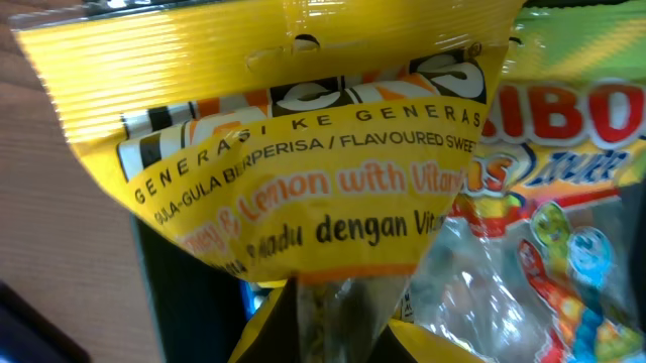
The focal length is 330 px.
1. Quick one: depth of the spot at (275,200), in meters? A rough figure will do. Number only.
0.07
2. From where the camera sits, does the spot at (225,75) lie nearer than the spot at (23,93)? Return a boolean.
true
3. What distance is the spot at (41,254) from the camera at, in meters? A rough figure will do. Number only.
0.19
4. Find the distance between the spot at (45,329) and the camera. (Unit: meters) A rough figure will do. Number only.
0.20
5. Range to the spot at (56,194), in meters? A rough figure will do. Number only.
0.18
